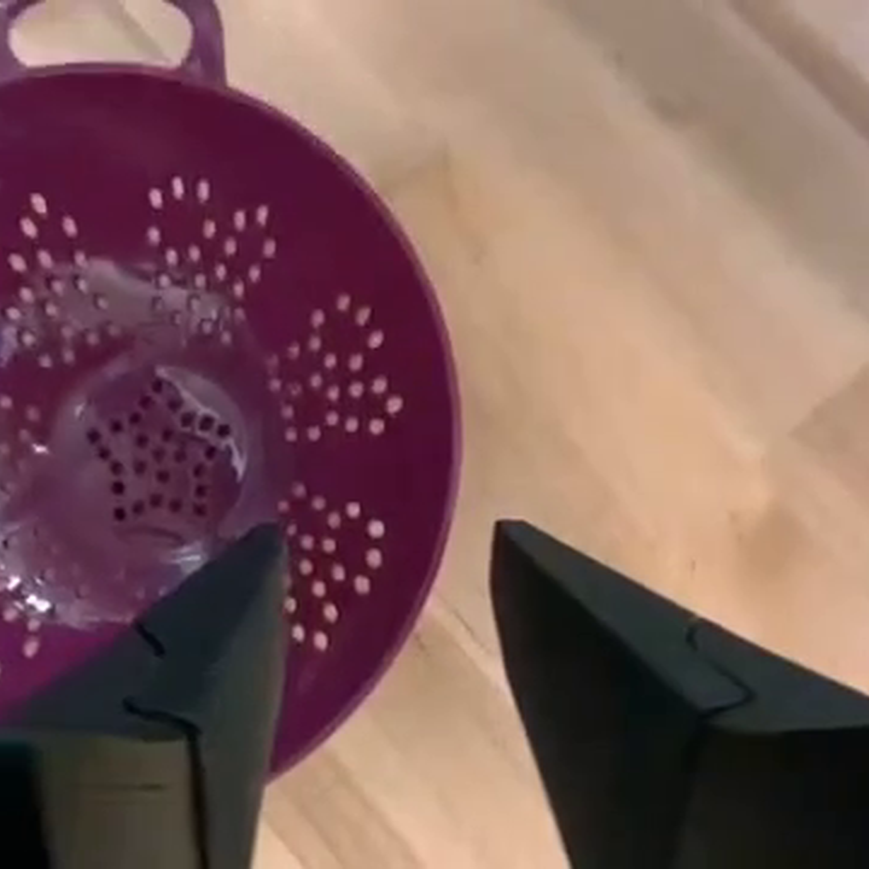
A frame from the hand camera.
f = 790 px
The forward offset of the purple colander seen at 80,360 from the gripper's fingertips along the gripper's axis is 0.112 m.
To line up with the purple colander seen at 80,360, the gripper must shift left.
